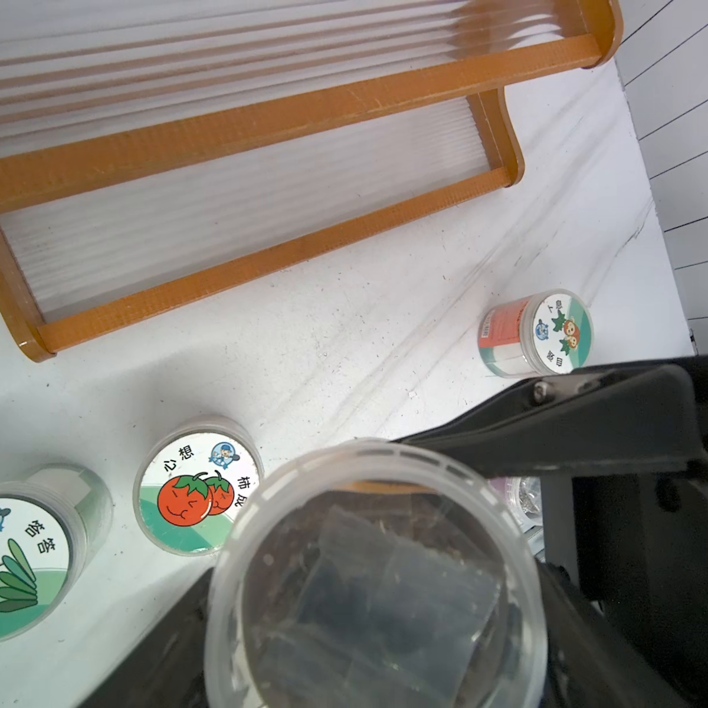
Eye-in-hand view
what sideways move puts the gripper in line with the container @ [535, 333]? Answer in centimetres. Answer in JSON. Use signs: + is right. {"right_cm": 15.4}
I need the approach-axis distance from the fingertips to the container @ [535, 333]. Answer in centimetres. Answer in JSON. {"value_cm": 28.2}
